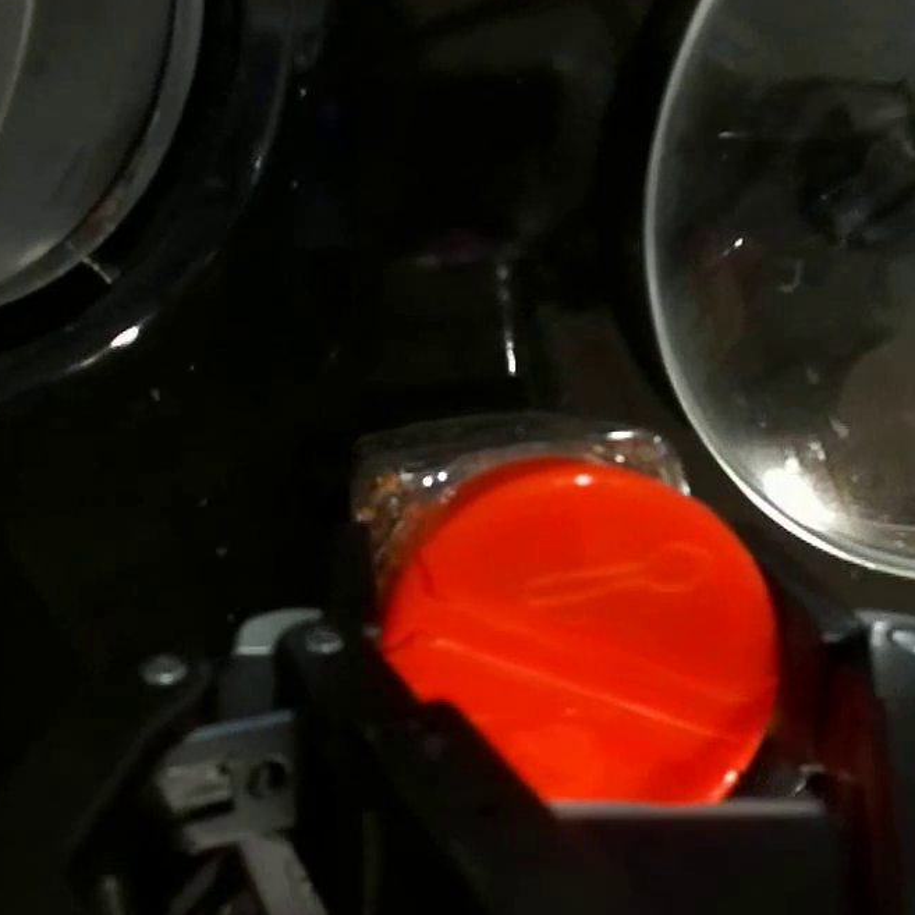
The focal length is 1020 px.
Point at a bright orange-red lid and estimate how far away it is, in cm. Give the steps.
Location: (580, 619)
Opposite edges: (440, 518), (755, 747)
Size in the image = sqrt((755 - 440)^2 + (747 - 518)^2) = 389 px
True size: about 5.5 cm
Distance from the camera = focal length * true size / size in the image = 1020 * 5.5 / 389 = 14.4 cm
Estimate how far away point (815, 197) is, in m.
0.265
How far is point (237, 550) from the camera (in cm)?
31.6
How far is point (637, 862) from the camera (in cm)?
9.0
